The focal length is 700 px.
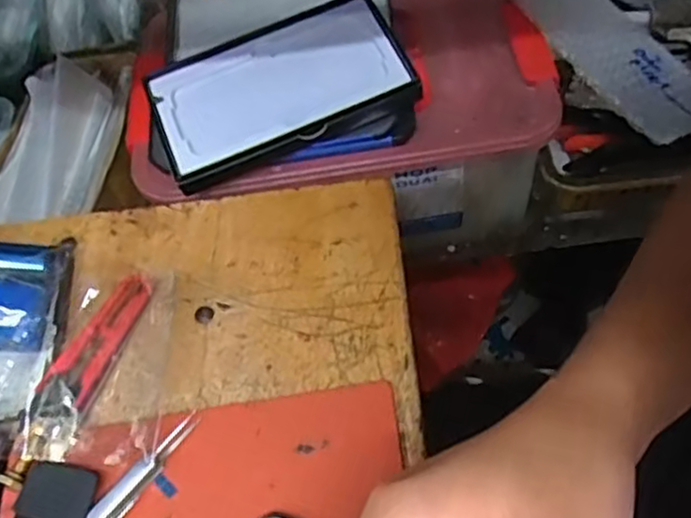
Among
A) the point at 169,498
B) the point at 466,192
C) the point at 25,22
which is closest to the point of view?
the point at 169,498

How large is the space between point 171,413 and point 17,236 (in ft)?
0.542

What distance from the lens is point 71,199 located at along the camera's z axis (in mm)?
578

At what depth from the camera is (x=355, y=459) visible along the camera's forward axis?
356 millimetres

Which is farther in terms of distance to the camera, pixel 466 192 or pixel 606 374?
pixel 466 192

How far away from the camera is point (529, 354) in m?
0.951

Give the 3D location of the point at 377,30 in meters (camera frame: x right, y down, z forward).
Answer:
(0.023, -0.162, 0.493)

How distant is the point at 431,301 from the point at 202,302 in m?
0.474

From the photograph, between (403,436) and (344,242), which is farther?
(344,242)

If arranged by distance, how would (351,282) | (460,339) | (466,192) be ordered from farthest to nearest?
(460,339) → (466,192) → (351,282)

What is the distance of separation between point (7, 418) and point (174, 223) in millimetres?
143

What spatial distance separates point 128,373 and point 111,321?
0.031 metres

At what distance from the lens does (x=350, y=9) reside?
19.72 inches

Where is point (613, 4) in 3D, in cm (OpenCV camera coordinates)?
(22.8, -21.7, 58.1)

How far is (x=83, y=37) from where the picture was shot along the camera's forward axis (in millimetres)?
659

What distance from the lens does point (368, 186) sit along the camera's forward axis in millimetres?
445

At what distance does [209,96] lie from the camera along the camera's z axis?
0.495 meters

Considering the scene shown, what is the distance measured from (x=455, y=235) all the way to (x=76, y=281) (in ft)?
1.012

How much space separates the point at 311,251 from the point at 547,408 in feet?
0.689

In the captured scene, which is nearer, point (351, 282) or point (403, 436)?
point (403, 436)

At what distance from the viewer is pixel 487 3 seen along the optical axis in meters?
0.576

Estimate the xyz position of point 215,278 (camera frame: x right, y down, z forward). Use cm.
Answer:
(-7.7, 1.1, 42.5)

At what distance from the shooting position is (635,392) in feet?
0.827
